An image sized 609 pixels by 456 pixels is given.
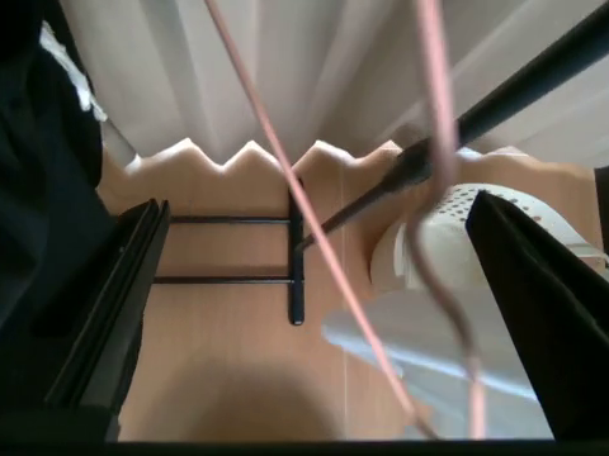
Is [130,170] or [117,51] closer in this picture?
[117,51]

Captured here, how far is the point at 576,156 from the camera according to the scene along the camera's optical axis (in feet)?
4.146

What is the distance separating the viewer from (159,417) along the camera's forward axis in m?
1.045

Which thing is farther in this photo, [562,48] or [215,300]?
[215,300]

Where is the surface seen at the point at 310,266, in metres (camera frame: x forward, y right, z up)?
(1.199, 0.016, -0.111)

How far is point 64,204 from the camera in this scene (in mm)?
355

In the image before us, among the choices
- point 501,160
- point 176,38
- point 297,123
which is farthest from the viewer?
point 501,160

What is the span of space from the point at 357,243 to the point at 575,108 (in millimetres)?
620

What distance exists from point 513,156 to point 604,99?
46.2 centimetres

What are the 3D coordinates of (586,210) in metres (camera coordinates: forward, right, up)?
(1.355, 0.903, 0.055)

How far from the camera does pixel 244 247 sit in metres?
1.174

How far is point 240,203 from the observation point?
47.26 inches

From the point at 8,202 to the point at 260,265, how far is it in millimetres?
976

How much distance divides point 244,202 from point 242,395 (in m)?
0.535

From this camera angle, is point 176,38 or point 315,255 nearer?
point 176,38

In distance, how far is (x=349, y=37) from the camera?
0.701 m

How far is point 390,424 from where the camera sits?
3.762 ft

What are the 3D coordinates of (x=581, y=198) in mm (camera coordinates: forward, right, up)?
(1363, 892, 96)

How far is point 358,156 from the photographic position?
4.151 ft

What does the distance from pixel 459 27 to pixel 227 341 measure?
0.896 metres

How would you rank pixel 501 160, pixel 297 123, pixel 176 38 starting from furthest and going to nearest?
pixel 501 160 → pixel 297 123 → pixel 176 38

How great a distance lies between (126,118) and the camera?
0.911m

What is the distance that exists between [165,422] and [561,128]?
4.134 feet
